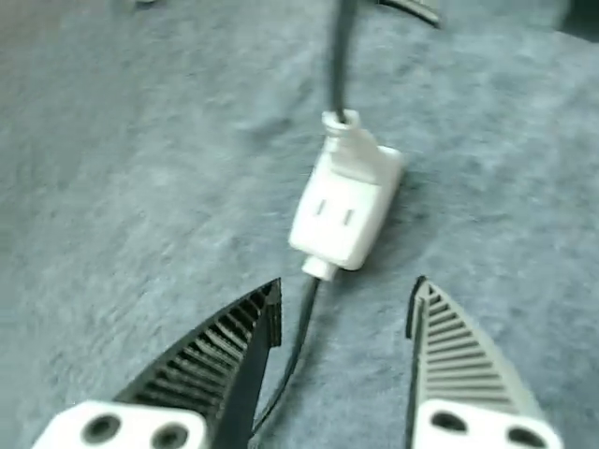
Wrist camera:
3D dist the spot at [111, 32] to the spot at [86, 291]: 14.7cm.
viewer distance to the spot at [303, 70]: 18.7cm.
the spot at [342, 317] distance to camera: 16.2cm.
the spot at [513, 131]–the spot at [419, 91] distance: 3.7cm.
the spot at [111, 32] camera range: 24.6cm.
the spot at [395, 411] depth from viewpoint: 14.9cm.
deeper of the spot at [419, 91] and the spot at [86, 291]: The spot at [86, 291].
